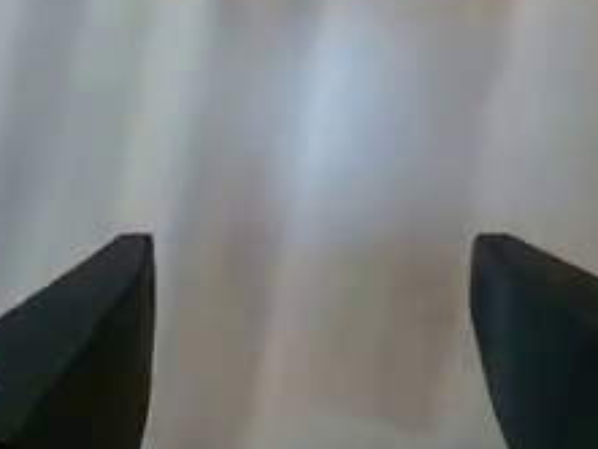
How much distance separates the camera from the point at (445, 36) (cm)? Number only.
20.5

How far into the scene is the point at (328, 87), counting from the camera (cm)? Number only.
21.2

the depth at the point at (14, 201) (cm)? Number only.
23.3

